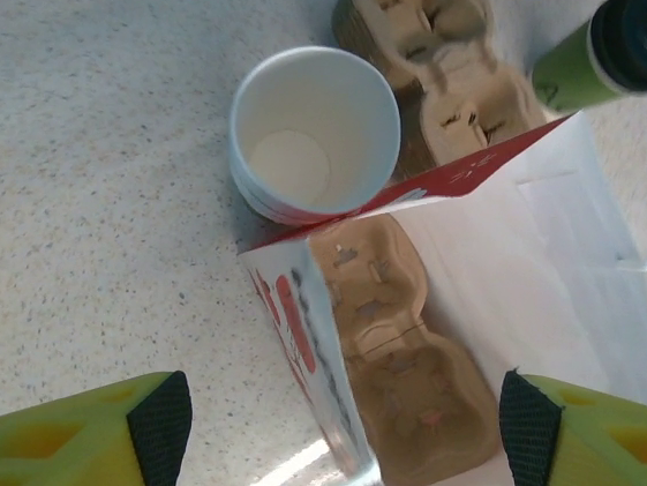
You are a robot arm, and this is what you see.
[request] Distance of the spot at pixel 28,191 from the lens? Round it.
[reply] about 35 centimeters
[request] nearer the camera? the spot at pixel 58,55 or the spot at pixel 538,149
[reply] the spot at pixel 538,149
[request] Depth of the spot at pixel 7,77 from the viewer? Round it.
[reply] about 35 centimeters
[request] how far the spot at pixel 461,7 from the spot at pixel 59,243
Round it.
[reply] about 37 centimeters
